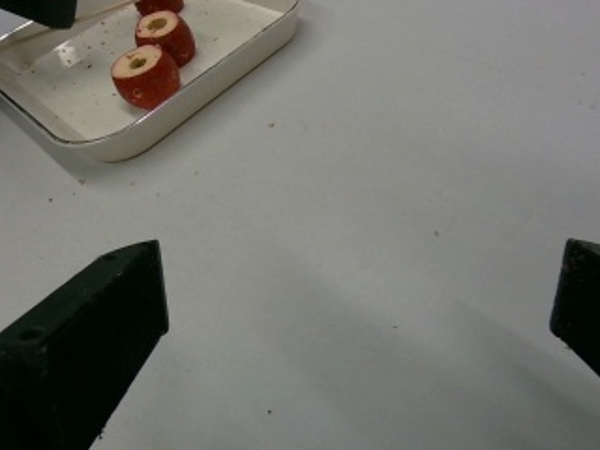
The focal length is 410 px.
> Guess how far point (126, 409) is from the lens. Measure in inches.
I'd say 4.9 inches.
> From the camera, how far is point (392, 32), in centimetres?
It's 21.2 centimetres away.
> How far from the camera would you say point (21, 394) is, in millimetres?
Roughly 58 millimetres.
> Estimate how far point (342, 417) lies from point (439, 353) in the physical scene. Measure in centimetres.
About 3.3 centimetres, straight-line.
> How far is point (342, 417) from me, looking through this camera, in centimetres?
About 11.1 centimetres from the camera.
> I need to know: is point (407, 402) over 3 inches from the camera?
yes
